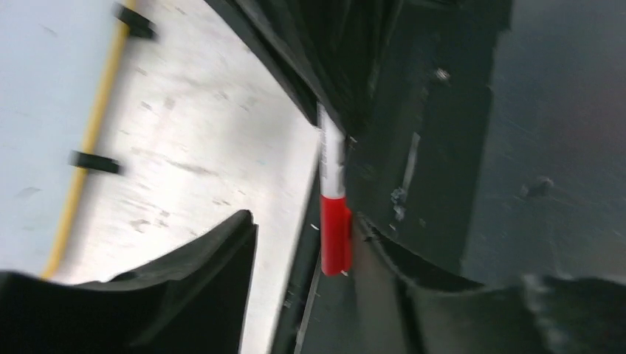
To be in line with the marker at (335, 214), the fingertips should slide 1.6 centimeters to the right.
